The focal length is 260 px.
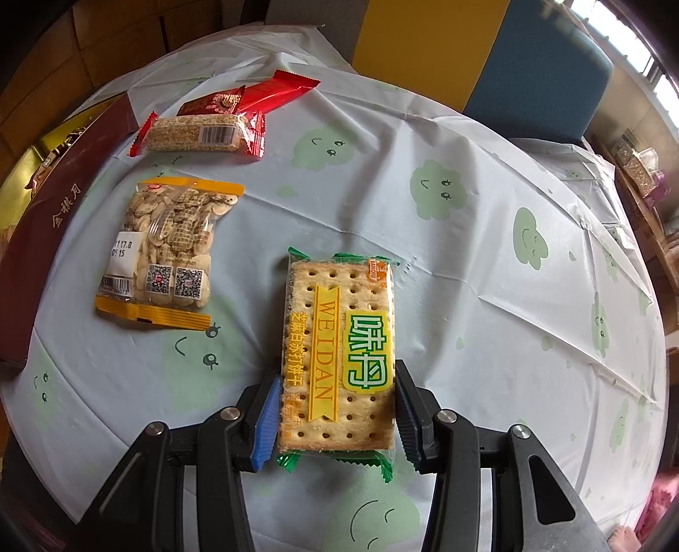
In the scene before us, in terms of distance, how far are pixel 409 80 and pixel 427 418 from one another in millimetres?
857

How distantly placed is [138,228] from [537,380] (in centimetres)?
26.3

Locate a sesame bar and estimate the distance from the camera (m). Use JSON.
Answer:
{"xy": [197, 135], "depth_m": 0.144}

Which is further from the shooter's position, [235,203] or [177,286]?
[235,203]

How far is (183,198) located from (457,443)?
174mm

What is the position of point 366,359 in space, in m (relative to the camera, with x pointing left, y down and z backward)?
(-0.012, 0.026, -0.106)

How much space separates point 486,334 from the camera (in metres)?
0.138

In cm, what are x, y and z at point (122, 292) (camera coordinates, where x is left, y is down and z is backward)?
(11.5, -0.2, -10.5)

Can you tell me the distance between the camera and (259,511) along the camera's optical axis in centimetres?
8.9

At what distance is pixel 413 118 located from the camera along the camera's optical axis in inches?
8.14

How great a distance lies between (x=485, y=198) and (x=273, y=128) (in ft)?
0.604

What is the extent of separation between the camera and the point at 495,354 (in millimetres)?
135

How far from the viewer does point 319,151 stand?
0.574ft

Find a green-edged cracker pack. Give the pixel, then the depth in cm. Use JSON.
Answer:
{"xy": [339, 352], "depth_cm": 10.7}

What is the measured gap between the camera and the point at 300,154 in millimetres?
171

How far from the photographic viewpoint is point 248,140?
6.11 inches

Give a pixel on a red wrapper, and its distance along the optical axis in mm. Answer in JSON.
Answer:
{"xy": [254, 96], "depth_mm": 172}

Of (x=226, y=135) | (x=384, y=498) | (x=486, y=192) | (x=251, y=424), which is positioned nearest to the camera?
(x=251, y=424)

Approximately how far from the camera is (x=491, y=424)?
4.67 inches

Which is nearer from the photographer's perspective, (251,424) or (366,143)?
(251,424)
